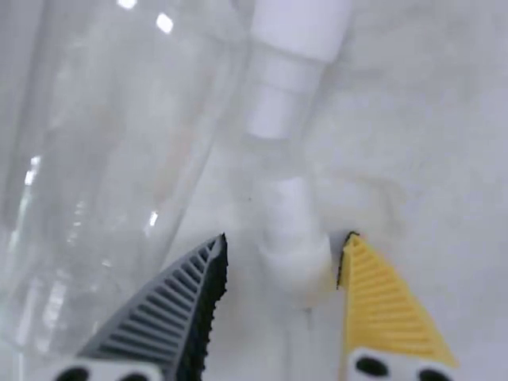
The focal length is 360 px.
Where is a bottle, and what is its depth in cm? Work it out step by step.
Position in the image: (131, 85)
Endpoints: (12, 159), (189, 197)
Span in the image = sqrt((189 - 12)**2 + (197 - 159)**2) = 181 px
True span ~ 6.9 cm
Depth = focal length * true span / span in the image = 360 * 6.9 / 181 = 13.7 cm
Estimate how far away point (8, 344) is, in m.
0.165
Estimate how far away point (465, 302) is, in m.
0.139
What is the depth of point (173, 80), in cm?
12.3
